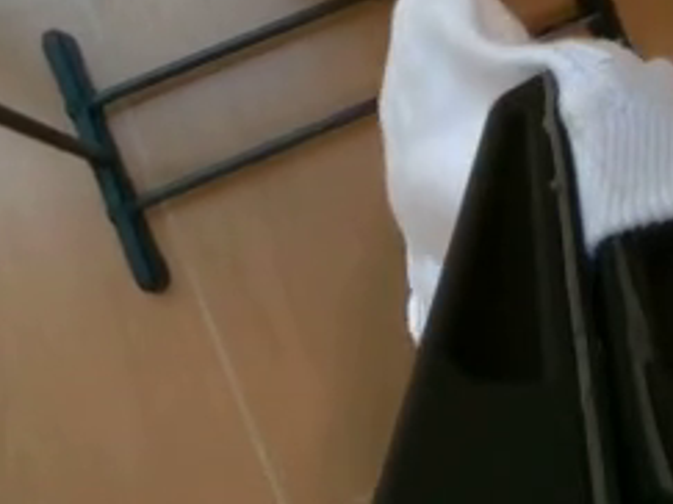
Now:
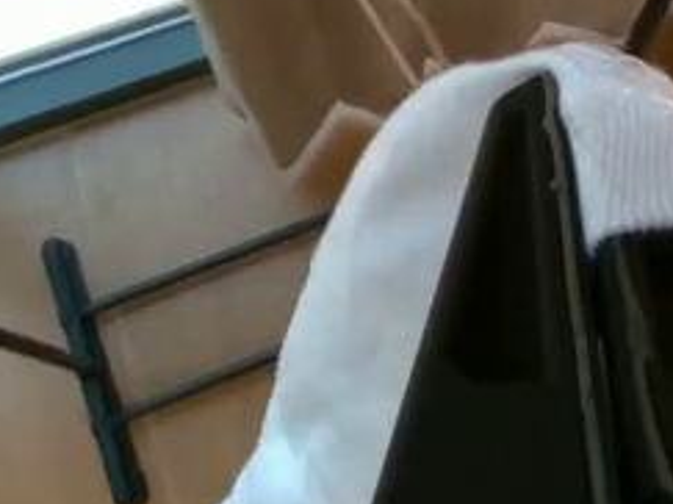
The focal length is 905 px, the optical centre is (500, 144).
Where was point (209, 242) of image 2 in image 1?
[213, 33]
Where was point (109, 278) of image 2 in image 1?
[112, 69]
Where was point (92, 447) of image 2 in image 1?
[111, 235]
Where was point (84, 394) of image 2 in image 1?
[98, 182]
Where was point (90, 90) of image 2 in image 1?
out of view
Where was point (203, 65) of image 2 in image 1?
out of view
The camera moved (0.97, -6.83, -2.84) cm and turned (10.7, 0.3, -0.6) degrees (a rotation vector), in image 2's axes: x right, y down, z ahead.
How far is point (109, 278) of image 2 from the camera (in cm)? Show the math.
Match in image 1: (112, 69)
Lens distortion: small
Without the rotation = (112, 69) rotated by (-10.7, -0.3, 0.6) degrees = (106, 234)
Parallax in y = 234 - 278 = -44 px
Pixels from centre = 234 - 144 = 90 px
Depth = (focal length * move down - pixels from centre * move ahead) / parallax = (905 * (-6.83) - 90 * (-2.84)) / (-44) = (-6181.15 - (-255.6)) / (-44) = -5925.55 / (-44) = 134.7 cm
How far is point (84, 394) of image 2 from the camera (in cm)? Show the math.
Match in image 1: (98, 182)
Lens distortion: small
Without the rotation = (98, 182) rotated by (-10.7, -0.3, 0.6) degrees = (81, 351)
Parallax in y = 351 - 394 = -43 px
Pixels from centre = 351 - 144 = 207 px
Depth = (focal length * move down - pixels from centre * move ahead) / parallax = (905 * (-6.83) - 207 * (-2.84)) / (-43) = (-6181.15 - (-587.88)) / (-43) = -5593.27 / (-43) = 130.1 cm
